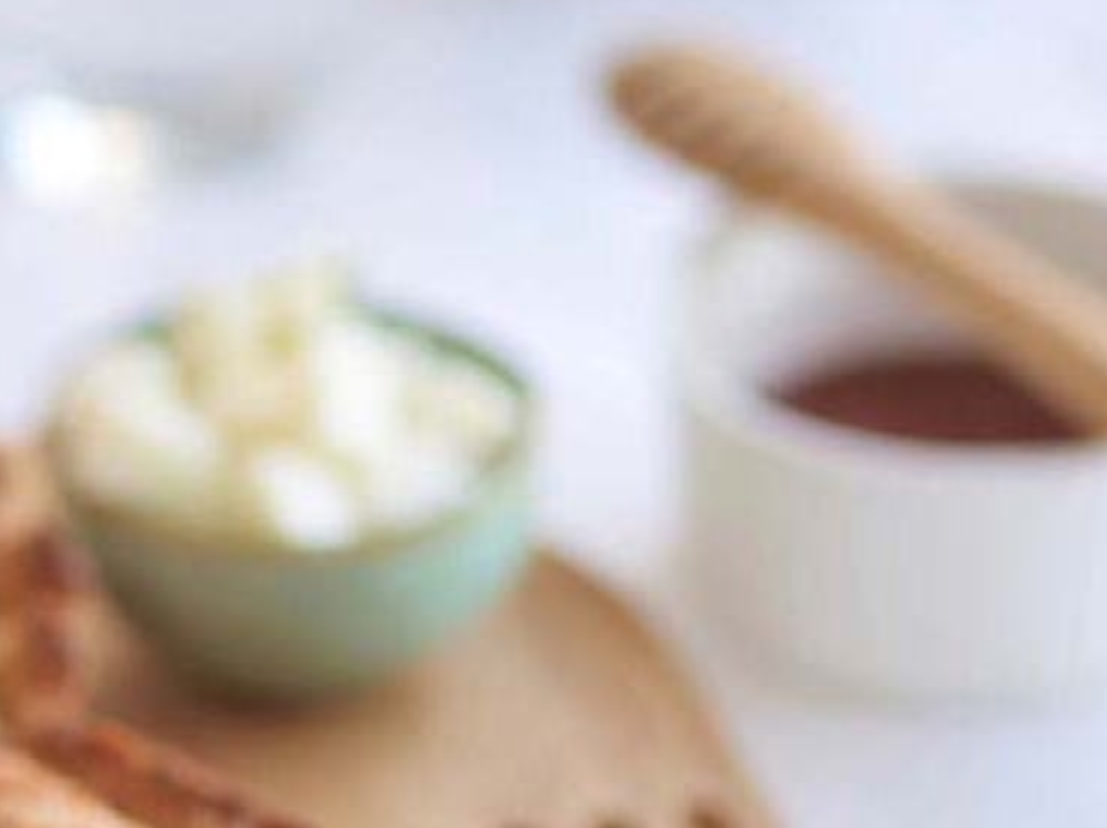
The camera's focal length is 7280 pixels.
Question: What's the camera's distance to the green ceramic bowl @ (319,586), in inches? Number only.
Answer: 42

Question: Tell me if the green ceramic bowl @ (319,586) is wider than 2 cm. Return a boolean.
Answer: True

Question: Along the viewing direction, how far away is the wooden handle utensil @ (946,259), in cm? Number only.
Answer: 109

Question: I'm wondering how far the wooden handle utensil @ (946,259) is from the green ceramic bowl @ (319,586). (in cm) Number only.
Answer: 11

